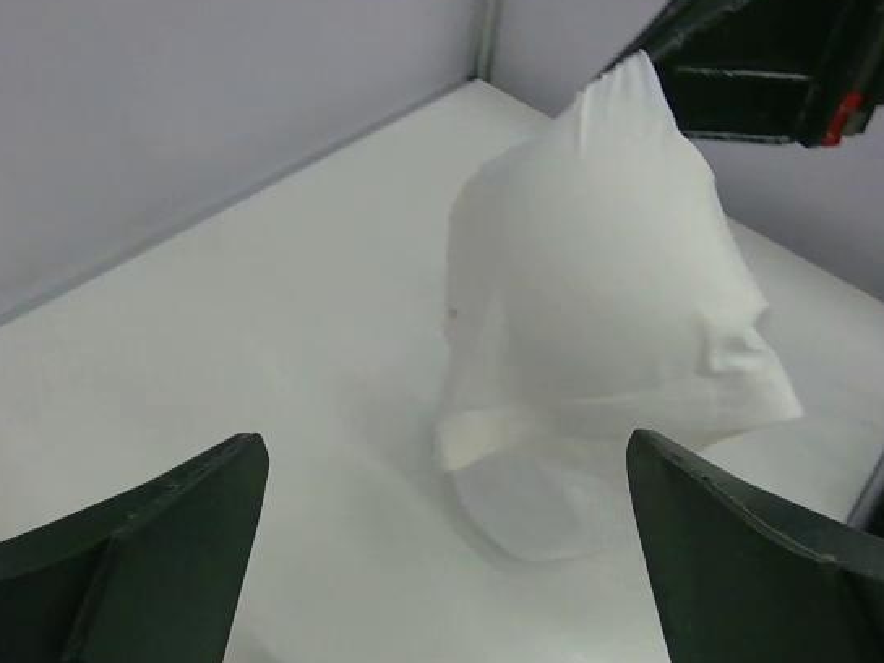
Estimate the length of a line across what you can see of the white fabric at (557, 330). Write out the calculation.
Real size ≈ 12.2 cm
Opposite edges: (447, 397), (729, 228)
Size in the image = sqrt((729 - 447)^2 + (397 - 228)^2) = 329 px
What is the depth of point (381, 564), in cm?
50.2
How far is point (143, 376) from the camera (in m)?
0.591
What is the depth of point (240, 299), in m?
0.656
